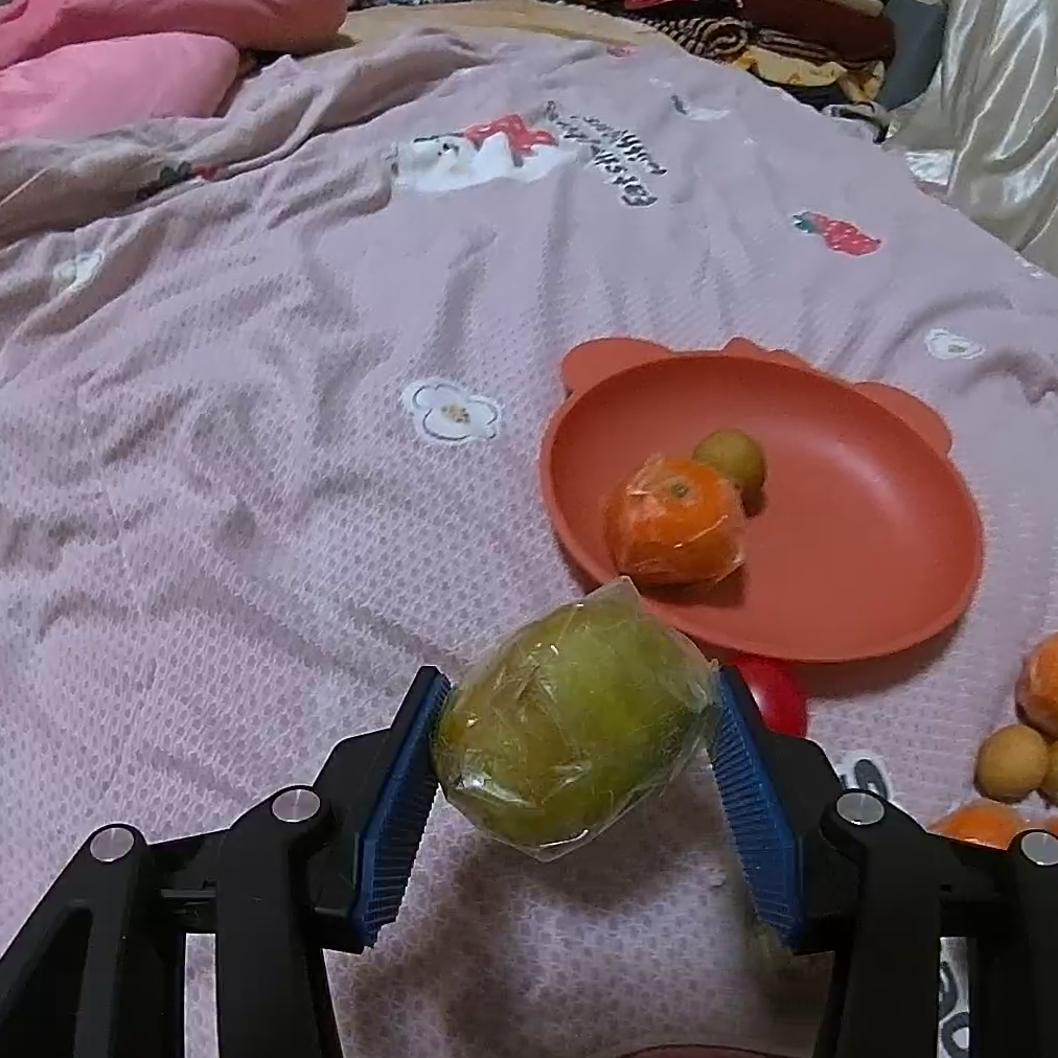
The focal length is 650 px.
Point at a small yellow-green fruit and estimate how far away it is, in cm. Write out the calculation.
Location: (730, 459)
Edge pixels: (710, 433), (764, 490)
Apparent size = √((764 − 710)² + (490 − 433)²) = 79 px
Real size ≈ 2.7 cm
Distance = focal length × real size ÷ apparent size = 650 × 2.7 ÷ 79 = 22.2 cm
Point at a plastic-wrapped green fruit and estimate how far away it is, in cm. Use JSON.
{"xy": [576, 726], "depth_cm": 9.3}
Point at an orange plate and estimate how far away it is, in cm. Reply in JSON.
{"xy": [869, 511], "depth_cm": 22.7}
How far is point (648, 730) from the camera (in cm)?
9.6
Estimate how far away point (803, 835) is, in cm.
7.3
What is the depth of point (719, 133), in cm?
50.2
